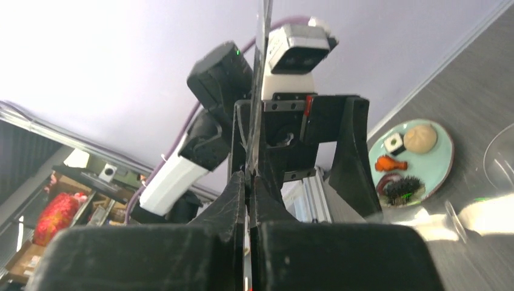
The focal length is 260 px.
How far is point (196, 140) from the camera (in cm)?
35.2
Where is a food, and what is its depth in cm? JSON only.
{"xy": [420, 139], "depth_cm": 50.0}
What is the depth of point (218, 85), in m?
0.29
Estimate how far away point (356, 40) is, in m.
0.62
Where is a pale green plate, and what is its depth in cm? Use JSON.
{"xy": [429, 168], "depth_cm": 49.2}
